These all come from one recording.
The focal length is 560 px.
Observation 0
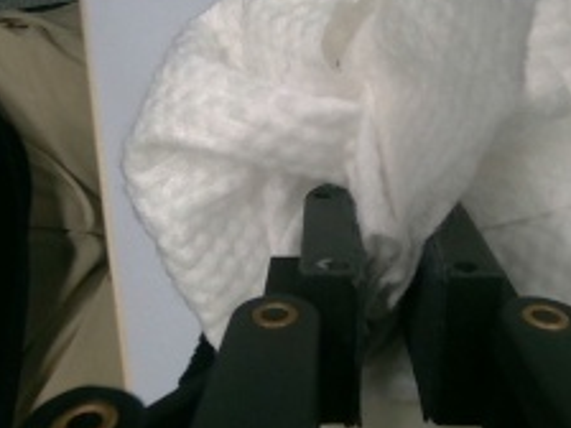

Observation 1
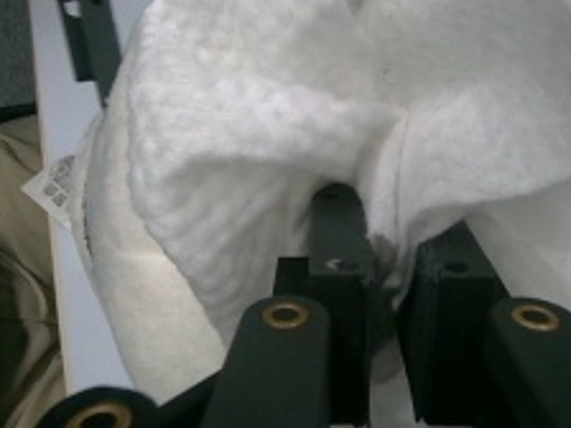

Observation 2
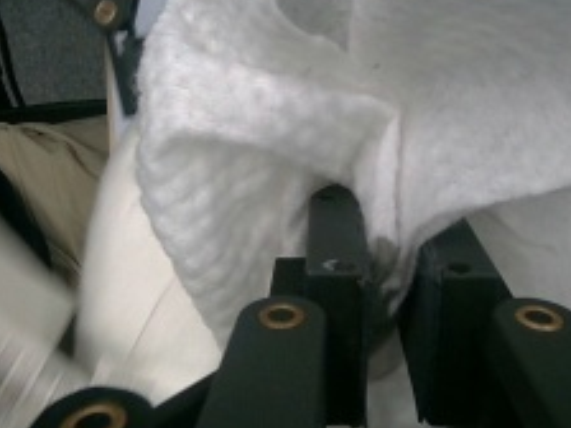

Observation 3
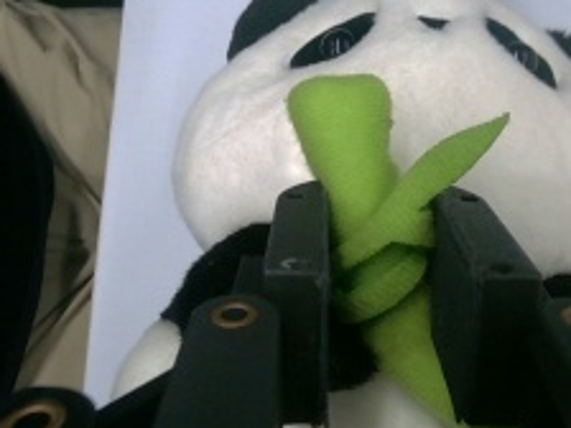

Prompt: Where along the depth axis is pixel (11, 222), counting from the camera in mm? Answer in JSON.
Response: {"answer_mm": 346}

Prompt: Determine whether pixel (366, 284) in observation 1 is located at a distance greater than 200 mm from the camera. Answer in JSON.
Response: {"answer": false}

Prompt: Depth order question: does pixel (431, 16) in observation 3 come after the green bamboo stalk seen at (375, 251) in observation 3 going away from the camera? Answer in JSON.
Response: {"answer": true}

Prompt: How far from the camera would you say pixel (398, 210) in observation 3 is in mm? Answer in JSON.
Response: {"answer_mm": 98}

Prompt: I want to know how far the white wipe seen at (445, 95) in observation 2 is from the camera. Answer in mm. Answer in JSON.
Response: {"answer_mm": 93}

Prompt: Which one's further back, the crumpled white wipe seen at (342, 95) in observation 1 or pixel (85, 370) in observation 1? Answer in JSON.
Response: {"answer": "pixel (85, 370) in observation 1"}

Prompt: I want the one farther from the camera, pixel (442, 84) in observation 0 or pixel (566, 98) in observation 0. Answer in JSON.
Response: {"answer": "pixel (566, 98) in observation 0"}

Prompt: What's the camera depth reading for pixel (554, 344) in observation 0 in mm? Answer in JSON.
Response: {"answer_mm": 63}

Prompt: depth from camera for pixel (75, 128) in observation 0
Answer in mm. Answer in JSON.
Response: {"answer_mm": 364}

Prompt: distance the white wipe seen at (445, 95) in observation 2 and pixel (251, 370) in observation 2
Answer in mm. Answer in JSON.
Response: {"answer_mm": 58}

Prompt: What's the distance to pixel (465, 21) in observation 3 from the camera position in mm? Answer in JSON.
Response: {"answer_mm": 152}

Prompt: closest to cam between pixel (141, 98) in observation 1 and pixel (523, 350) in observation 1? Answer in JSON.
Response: {"answer": "pixel (523, 350) in observation 1"}

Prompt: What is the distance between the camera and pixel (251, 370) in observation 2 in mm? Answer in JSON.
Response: {"answer_mm": 62}

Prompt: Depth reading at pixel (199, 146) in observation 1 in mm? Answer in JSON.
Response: {"answer_mm": 86}

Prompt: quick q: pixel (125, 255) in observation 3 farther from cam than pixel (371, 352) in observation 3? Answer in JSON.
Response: {"answer": true}

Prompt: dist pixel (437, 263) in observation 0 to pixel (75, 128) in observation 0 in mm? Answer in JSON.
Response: {"answer_mm": 331}

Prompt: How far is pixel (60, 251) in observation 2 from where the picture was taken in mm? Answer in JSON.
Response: {"answer_mm": 450}

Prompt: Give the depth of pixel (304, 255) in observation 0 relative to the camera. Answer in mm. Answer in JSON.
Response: {"answer_mm": 81}

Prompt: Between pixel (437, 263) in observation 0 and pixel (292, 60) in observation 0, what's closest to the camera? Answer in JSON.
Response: {"answer": "pixel (437, 263) in observation 0"}

